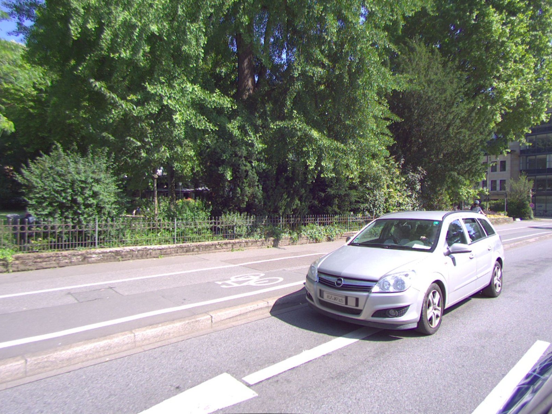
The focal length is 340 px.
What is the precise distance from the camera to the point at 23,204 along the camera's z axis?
318 inches

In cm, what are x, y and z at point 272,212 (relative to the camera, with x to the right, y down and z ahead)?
(-13, 20, 1225)

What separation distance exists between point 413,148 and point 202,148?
553 inches

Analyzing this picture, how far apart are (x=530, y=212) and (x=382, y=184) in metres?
43.9

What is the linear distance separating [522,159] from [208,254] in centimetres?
6886

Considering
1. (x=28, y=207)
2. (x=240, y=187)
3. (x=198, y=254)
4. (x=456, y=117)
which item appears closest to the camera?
(x=28, y=207)

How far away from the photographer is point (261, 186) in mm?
11135

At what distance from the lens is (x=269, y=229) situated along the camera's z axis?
1170cm

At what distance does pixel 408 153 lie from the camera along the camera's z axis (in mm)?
20796

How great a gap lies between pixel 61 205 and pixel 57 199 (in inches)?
13.7

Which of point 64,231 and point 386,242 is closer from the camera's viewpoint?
point 386,242

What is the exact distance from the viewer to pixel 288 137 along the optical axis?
38.3ft

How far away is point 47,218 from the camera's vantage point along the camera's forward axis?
754 cm

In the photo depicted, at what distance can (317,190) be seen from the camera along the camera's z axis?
16094 mm

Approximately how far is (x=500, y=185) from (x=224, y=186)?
6608cm

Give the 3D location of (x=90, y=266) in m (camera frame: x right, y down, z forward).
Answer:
(-4.06, 1.24, 7.37)

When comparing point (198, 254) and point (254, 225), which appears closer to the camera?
point (198, 254)

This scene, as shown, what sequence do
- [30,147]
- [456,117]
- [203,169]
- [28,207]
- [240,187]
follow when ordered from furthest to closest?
[30,147] → [456,117] → [203,169] → [240,187] → [28,207]

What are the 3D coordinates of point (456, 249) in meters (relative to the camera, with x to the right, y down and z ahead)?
(2.46, 0.56, 4.77)

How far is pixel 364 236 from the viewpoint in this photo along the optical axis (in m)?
5.66

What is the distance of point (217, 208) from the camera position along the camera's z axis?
12.0 metres

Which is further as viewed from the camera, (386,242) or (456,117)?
(456,117)

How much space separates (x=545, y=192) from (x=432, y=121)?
2050 inches
